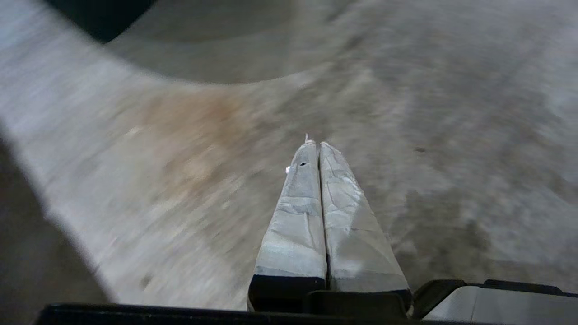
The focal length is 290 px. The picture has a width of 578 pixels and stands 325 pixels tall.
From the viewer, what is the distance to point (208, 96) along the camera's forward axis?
71.7 cm

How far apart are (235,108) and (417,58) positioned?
485 millimetres

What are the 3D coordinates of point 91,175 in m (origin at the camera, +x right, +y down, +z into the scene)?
(-0.446, 0.019, 0.662)

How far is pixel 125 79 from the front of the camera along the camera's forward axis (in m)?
0.729

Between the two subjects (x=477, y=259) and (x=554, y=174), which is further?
(x=554, y=174)

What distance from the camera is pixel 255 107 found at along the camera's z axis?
0.710 m

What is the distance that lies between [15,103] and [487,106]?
3.800ft

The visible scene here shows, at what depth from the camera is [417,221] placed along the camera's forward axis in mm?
642

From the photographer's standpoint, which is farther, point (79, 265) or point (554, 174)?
point (554, 174)

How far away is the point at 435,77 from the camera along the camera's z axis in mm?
738

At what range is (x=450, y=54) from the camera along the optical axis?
756 mm

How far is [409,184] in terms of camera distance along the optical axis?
2.178 feet

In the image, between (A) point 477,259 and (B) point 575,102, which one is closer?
(A) point 477,259

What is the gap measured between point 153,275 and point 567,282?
869 mm

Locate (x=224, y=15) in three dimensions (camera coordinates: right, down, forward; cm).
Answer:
(-17.1, -41.0, 78.3)

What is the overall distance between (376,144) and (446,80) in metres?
0.261

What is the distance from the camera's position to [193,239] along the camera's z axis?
2.057ft

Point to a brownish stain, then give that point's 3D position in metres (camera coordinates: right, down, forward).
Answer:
[189, 118], at (-0.236, -0.119, 0.702)
